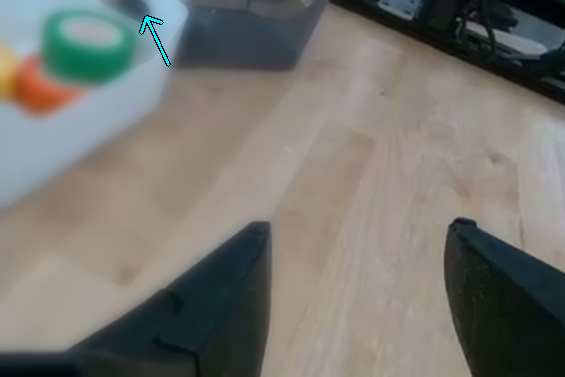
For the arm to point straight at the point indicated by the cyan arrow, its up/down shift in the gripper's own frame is 0.01m up.
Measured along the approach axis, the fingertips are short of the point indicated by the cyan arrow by 0.31m.
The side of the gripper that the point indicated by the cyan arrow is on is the left.
